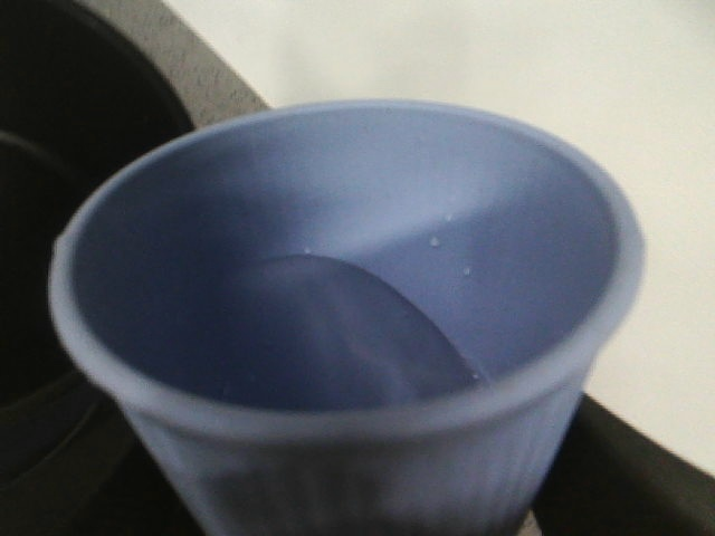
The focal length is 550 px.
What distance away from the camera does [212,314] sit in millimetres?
114

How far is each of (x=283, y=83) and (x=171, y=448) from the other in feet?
1.247

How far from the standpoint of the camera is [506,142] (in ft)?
0.381

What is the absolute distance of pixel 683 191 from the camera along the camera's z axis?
311 mm

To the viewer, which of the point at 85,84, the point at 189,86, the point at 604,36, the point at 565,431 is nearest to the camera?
the point at 565,431

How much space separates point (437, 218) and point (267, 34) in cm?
31.9

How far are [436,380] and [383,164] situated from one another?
2.23 inches

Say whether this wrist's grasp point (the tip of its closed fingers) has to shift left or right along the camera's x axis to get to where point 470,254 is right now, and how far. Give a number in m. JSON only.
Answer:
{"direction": "right", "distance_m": 0.025}

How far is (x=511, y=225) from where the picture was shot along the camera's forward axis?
11.8cm

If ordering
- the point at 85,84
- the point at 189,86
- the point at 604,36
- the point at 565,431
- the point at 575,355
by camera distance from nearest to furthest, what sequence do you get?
the point at 575,355 → the point at 565,431 → the point at 85,84 → the point at 604,36 → the point at 189,86

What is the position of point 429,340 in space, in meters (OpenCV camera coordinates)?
(0.018, 0.022, 0.144)

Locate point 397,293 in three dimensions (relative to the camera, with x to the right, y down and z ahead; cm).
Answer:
(0.9, 1.0, 14.4)

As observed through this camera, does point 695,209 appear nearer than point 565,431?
No

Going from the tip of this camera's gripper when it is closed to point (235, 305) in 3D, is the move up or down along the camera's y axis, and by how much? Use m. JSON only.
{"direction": "up", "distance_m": 0.021}

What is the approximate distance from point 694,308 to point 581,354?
334 mm

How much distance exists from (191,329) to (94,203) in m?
0.033

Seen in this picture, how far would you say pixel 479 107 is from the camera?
0.347m

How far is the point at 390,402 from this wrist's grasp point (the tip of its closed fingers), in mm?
24

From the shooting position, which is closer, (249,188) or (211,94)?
(249,188)

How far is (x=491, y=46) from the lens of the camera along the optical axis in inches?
12.74

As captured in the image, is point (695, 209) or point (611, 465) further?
point (695, 209)

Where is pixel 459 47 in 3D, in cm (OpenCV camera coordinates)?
(5.9, -12.7, 33.3)

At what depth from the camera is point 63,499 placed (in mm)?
68

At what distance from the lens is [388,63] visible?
363 mm

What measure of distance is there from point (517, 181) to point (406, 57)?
0.264 meters

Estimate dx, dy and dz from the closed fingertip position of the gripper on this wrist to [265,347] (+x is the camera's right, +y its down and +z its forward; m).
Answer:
(-0.023, -0.011, 0.008)

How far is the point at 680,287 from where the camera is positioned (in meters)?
0.340
